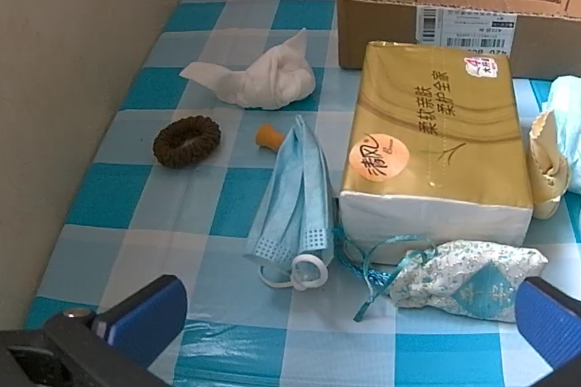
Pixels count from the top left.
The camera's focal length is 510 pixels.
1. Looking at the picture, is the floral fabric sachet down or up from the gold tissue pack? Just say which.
down
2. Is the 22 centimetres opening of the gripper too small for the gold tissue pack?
no
